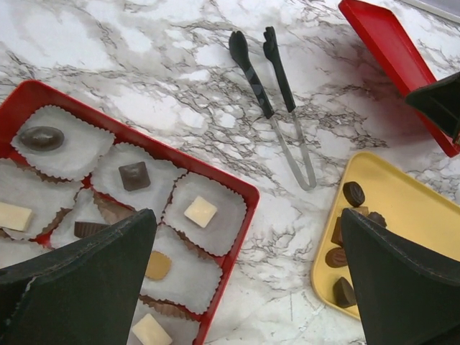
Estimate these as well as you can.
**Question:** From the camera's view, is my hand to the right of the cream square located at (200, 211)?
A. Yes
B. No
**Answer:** A

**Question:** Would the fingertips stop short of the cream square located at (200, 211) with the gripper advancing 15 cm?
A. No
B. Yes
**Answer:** A

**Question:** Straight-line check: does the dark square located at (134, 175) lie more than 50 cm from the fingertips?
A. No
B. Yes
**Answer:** A

